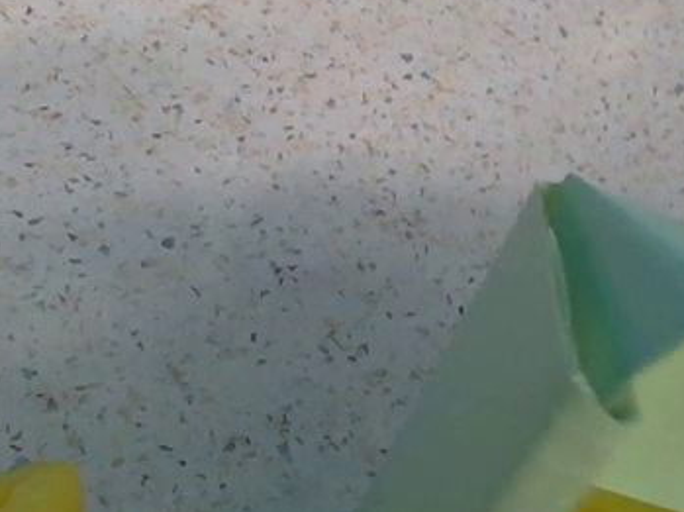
Depth to point (34, 426), please.
(a) 44.8 cm
(b) 77.2 cm
(c) 15.1 cm
(d) 26.0 cm
(c)
How far is point (314, 226) from where the picture was taken?
(a) 8.1 cm
(b) 20.2 cm
(c) 12.8 cm
(b)
Which one's nearer, point (647, 148) or point (110, 191)?
(a) point (110, 191)
(b) point (647, 148)
(a)
